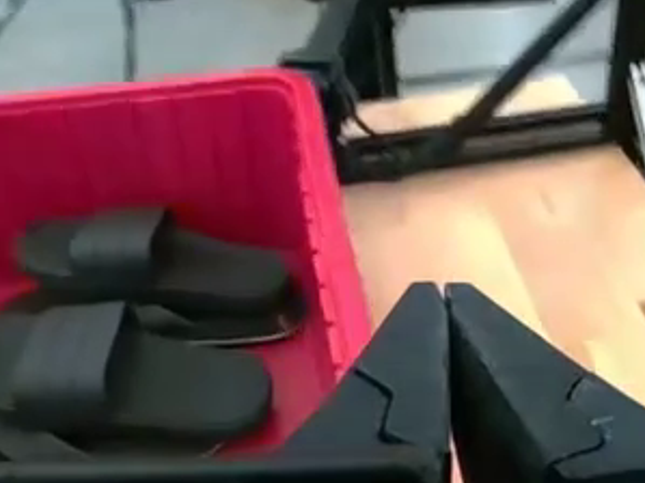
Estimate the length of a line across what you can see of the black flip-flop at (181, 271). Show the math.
Actual size ~ 25.5 cm
Edges: (28, 231), (301, 303)
Apparent size = sqrt((301 - 28)**2 + (303 - 231)**2) = 282 px
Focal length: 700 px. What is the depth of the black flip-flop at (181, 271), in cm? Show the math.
Depth = focal length * actual size / apparent size = 700 * 25.5 / 282 = 63.3 cm
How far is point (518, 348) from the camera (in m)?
0.081
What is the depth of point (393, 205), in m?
0.801
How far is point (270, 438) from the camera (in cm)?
55.8
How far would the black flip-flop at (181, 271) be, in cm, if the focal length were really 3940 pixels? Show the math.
Depth = focal length * actual size / apparent size = 3940 * 25.5 / 282 = 356.3 cm
